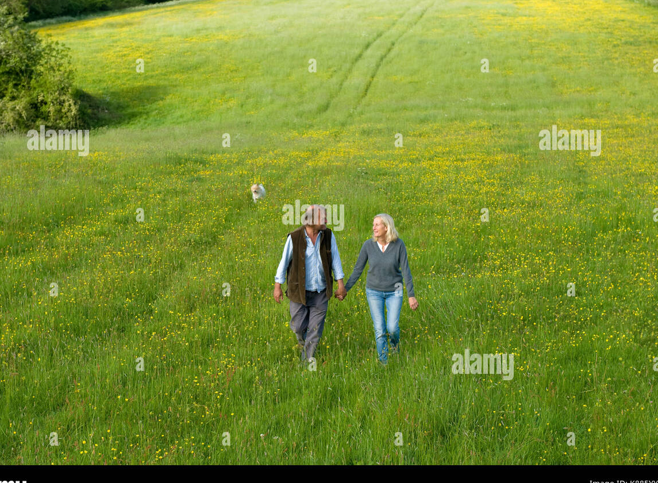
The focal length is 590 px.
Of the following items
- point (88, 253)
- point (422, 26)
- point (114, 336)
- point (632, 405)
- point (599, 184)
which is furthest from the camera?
point (422, 26)

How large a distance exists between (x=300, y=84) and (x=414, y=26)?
18.3m

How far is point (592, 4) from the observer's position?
59.6 metres

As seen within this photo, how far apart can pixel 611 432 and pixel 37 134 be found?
28.6 metres

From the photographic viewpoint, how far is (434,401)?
254 inches

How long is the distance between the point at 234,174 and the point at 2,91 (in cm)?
2009

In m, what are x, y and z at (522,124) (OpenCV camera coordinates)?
(9.47, -5.75, 29.17)

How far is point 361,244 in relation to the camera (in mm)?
13063

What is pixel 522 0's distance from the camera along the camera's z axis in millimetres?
64140

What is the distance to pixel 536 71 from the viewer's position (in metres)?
42.2

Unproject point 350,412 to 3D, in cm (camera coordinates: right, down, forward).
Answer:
(23, 185, 638)

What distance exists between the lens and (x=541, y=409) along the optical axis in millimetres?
6317

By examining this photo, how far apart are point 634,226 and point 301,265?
31.3 feet

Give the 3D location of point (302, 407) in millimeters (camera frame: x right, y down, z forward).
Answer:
(-294, 1841, 6514)

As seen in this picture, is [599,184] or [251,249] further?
[599,184]

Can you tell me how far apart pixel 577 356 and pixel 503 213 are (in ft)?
25.2

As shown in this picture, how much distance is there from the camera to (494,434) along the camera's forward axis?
19.9 feet

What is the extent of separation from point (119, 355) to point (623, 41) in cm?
5017

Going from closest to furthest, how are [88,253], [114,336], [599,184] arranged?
[114,336], [88,253], [599,184]

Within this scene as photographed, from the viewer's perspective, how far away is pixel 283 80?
42.4 metres

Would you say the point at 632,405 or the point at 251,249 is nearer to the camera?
the point at 632,405

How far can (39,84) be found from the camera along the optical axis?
32345mm
